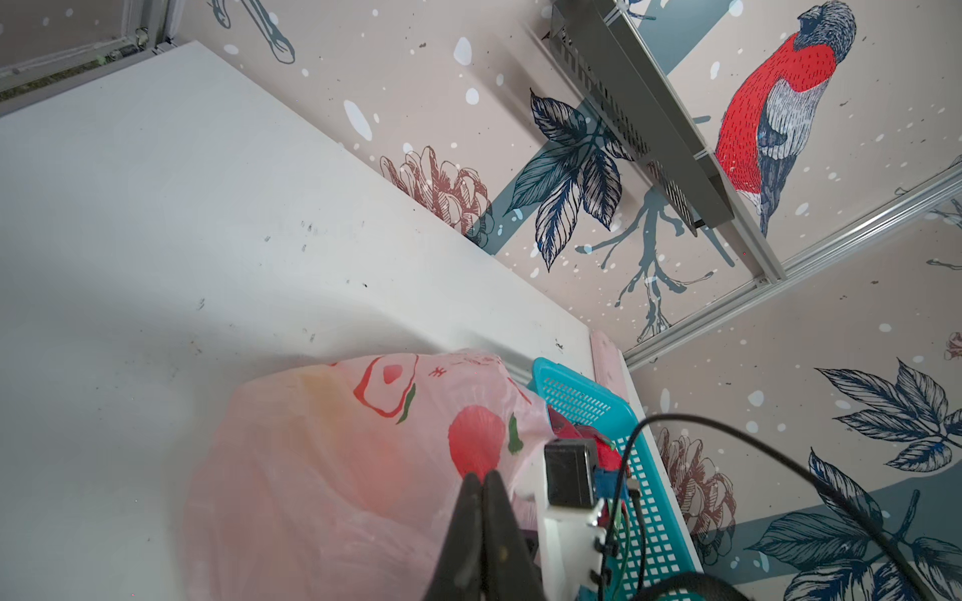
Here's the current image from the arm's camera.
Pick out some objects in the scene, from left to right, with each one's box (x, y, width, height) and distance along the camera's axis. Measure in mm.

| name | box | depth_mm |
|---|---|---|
| turquoise plastic basket | [528, 358, 173, 243] | 527 |
| grey metal light fixture | [549, 0, 413, 371] | 384 |

